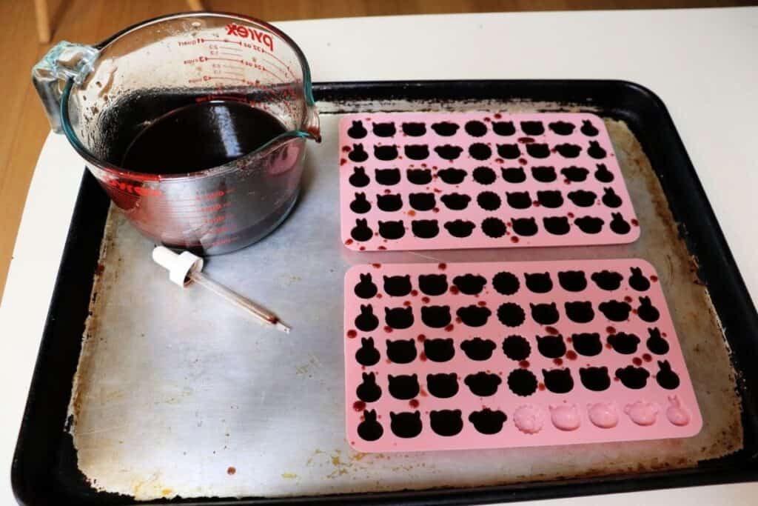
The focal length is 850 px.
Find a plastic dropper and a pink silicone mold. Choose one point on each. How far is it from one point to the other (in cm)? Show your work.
Plastic dropper: pixel (192, 273), depth ≈ 57.7 cm
Pink silicone mold: pixel (511, 355), depth ≈ 55.4 cm
Gap in the image plane ≈ 22.1 cm
Depth gap = 57.7 − 55.4 = 2.3 cm
Straight-line distance = √(gap in the image plane² + depth gap²) = √(22.1² + 2.3²) = 22.2 cm
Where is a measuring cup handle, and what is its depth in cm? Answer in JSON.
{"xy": [61, 75], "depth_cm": 54.0}
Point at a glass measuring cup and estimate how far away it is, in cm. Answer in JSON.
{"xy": [174, 90], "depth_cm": 62.6}
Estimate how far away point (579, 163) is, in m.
0.636
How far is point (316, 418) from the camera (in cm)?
53.4
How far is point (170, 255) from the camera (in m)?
0.575
